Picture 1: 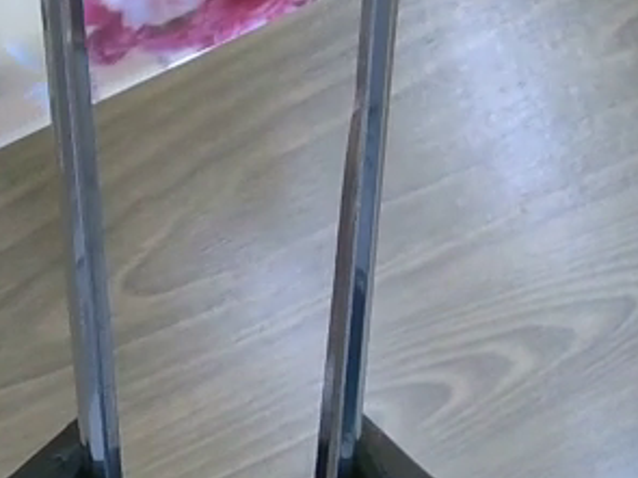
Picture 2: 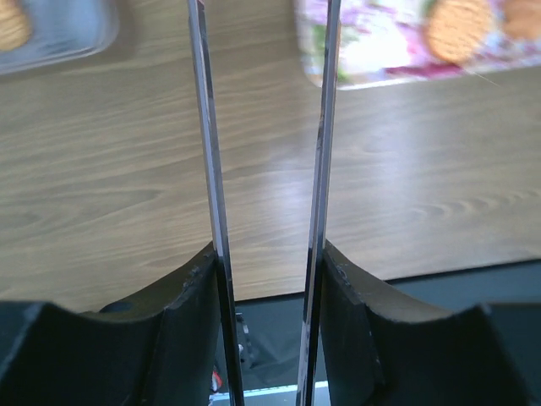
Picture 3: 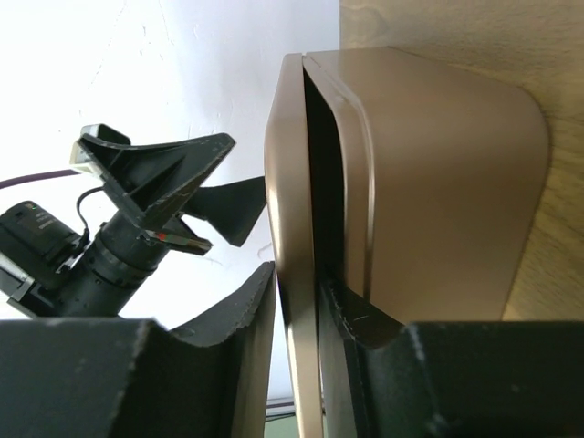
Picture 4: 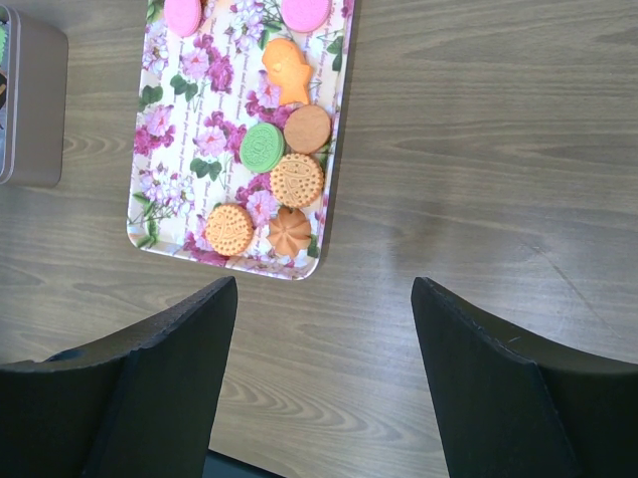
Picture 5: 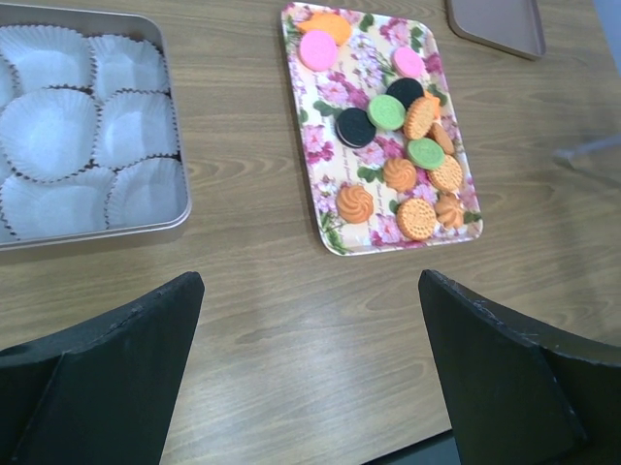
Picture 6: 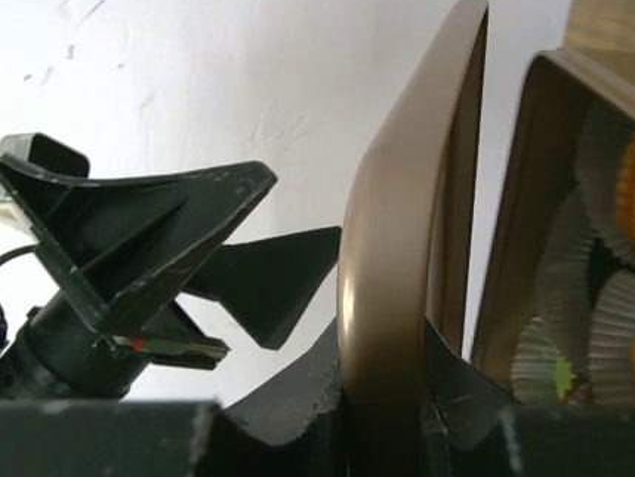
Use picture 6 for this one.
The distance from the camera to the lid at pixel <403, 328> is eight centimetres.
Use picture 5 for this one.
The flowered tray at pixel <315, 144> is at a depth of forty-one centimetres.
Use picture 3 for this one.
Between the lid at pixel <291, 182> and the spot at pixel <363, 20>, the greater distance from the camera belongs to the spot at pixel <363, 20>.
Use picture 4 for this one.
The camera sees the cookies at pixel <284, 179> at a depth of thirty-four centimetres.
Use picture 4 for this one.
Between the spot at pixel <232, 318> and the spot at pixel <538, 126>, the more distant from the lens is the spot at pixel <538, 126>.
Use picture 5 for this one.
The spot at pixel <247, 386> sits thirty-three centimetres from the camera.
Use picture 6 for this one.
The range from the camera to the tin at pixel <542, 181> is twenty-five centimetres.
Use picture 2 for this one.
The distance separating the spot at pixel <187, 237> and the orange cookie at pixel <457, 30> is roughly twenty-nine centimetres.
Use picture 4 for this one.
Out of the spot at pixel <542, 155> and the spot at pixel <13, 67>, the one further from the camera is the spot at pixel <13, 67>.
